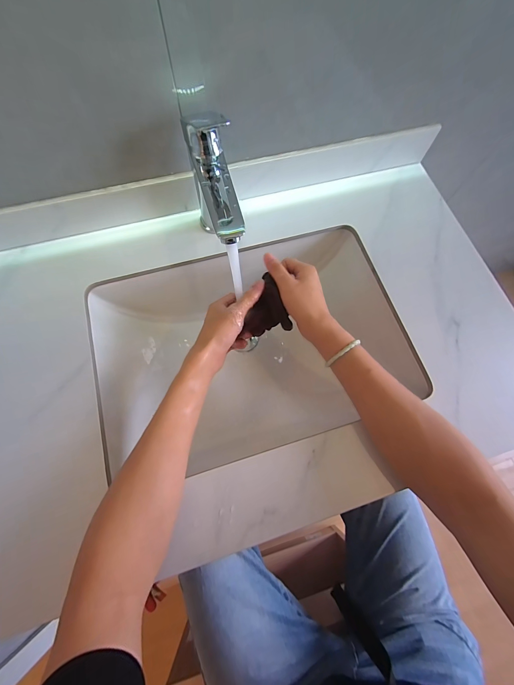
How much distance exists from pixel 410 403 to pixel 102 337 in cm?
43.2

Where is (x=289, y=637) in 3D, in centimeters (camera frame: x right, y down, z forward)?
(5.7, 51.6, 49.0)

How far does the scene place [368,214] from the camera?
485mm

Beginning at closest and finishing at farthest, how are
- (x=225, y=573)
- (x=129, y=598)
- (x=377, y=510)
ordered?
(x=129, y=598) → (x=225, y=573) → (x=377, y=510)

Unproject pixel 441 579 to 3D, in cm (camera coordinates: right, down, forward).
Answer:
(33.9, 43.5, 51.3)

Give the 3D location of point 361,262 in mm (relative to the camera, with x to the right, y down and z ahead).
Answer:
(175, -134, 469)

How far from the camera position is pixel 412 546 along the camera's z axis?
0.534 m

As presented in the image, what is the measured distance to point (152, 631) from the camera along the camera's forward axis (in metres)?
0.626

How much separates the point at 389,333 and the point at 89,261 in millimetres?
484

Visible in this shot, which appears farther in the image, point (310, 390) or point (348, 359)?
point (310, 390)

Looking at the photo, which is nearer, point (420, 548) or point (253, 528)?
point (253, 528)

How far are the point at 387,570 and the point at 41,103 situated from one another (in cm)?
85.8

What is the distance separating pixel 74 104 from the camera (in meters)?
0.309

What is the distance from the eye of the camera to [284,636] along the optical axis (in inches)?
19.30

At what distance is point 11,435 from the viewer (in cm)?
36.2

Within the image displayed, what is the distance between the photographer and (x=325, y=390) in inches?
18.56

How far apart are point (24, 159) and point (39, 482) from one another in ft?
1.322

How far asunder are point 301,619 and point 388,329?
563 millimetres

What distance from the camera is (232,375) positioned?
520mm

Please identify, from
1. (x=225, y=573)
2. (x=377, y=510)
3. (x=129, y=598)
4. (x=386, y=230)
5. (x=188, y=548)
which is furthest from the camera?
(x=377, y=510)

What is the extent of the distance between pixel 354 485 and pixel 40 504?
395 mm

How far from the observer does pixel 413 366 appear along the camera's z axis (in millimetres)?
412

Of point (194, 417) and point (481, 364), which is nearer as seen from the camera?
point (194, 417)
